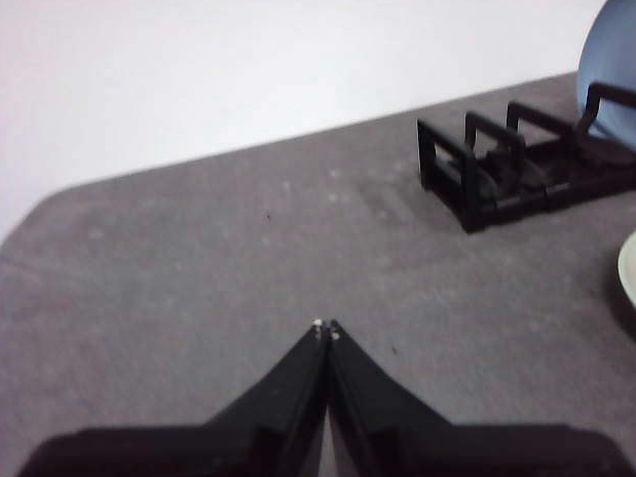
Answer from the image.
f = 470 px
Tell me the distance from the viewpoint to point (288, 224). Approx. 19.6 inches
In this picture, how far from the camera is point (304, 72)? Approx. 28.9 inches
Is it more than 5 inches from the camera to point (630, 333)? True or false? True
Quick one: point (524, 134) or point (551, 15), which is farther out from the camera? Point (551, 15)
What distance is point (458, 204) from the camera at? Approx. 17.3 inches
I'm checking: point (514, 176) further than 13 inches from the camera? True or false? True
